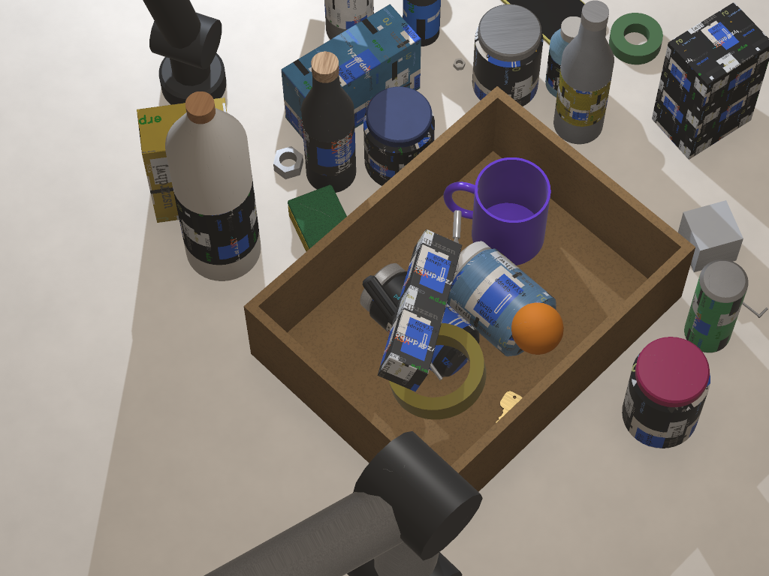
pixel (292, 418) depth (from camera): 2.19 meters
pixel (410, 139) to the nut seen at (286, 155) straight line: 0.18 meters
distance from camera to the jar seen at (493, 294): 2.16 meters
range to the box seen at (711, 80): 2.20 meters
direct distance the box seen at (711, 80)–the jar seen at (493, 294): 0.35 meters
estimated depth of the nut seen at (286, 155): 2.34 meters
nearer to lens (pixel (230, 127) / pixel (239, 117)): pixel (230, 127)
